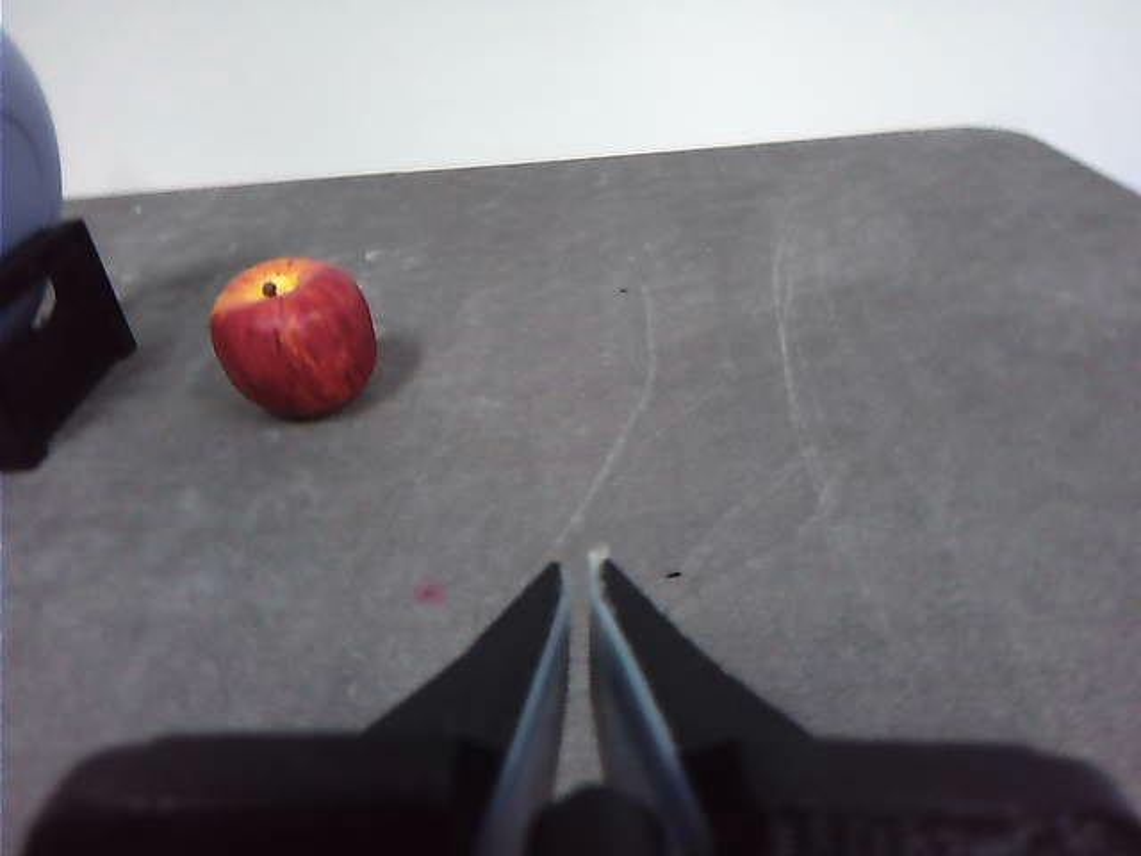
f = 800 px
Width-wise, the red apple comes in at 71 mm.
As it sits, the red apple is 65 mm tall.
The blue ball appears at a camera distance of 402 mm.
